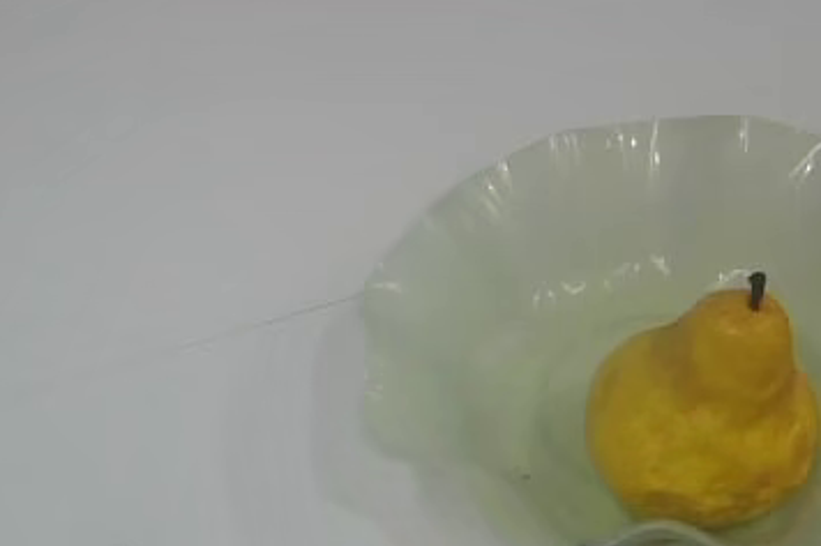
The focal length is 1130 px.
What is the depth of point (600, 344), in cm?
46.1
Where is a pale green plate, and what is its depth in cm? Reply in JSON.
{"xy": [591, 236], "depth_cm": 47.7}
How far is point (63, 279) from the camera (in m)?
0.580
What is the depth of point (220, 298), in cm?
54.0
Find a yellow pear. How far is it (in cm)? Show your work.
Location: (704, 425)
Edges: (604, 477), (800, 368)
Size in pixels = √((800 − 604)² + (477 − 368)²) = 224 px
Actual size ≈ 6.9 cm
Depth = focal length × actual size / size in pixels = 1130 × 6.9 / 224 = 34.8 cm
